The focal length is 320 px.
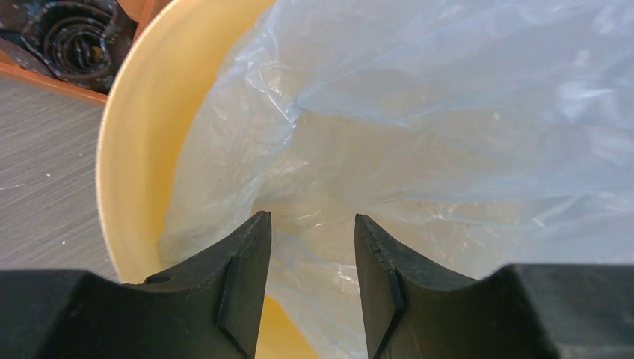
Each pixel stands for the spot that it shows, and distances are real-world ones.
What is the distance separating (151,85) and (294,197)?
0.097m

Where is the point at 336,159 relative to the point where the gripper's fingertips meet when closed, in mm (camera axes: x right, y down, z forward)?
(14, -31, 47)

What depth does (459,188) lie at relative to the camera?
0.192 m

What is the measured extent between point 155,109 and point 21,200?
28.9cm

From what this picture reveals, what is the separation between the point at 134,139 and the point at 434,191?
16.3 cm

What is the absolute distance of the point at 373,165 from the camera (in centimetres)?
19.7

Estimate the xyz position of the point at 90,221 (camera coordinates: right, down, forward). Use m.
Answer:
(-0.246, 0.044, 0.347)

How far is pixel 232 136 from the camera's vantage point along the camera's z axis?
152mm

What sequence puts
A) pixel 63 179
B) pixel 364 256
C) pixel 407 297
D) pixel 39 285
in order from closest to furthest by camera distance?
1. pixel 39 285
2. pixel 407 297
3. pixel 364 256
4. pixel 63 179

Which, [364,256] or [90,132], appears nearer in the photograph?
[364,256]

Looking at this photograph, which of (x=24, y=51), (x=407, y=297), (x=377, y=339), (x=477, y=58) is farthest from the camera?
(x=24, y=51)

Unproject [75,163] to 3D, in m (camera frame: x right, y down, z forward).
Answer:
(-0.260, -0.019, 0.344)

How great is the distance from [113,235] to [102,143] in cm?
4.1

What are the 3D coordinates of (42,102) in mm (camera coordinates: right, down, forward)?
(-289, -83, 337)

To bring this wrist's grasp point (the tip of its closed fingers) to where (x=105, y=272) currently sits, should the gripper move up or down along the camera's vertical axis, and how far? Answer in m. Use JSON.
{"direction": "down", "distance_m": 0.082}

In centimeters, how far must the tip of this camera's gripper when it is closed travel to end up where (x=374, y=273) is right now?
5.7

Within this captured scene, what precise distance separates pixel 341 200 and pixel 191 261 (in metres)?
0.121

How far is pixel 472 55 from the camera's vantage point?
190mm

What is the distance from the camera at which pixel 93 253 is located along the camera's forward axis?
34.7 cm

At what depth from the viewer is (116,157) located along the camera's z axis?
14.3 centimetres

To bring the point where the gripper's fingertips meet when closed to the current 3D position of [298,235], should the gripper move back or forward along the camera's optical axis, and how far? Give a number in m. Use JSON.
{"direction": "forward", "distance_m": 0.049}

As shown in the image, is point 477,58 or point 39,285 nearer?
point 39,285

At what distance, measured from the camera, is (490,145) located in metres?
0.199

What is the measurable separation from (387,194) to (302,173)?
0.053 metres

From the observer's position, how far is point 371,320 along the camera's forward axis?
0.105 m

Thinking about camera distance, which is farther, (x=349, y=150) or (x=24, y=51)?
(x=24, y=51)

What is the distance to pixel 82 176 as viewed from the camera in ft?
1.135
